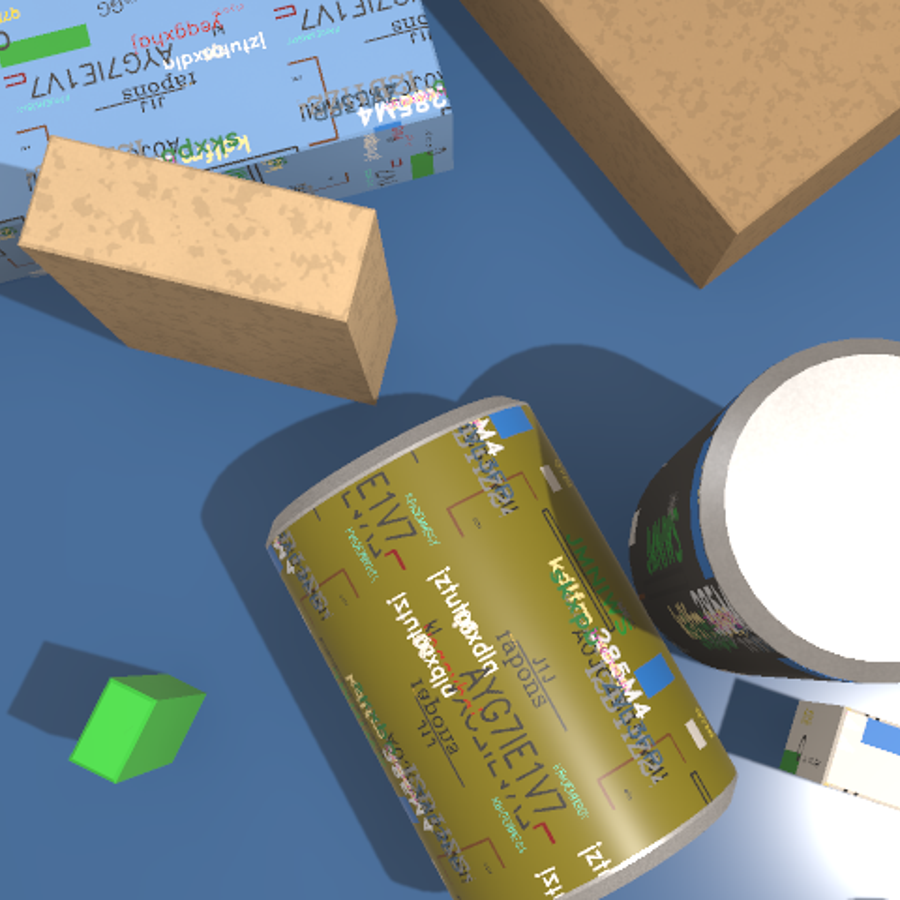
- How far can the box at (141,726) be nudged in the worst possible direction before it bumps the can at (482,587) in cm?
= 3.5
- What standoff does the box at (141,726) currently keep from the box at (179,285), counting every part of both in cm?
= 8.4
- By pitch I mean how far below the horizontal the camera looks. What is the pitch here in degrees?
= 82
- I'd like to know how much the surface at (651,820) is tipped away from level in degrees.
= 17
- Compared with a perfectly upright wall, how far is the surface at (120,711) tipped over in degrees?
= 90
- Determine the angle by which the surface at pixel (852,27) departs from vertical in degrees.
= 90
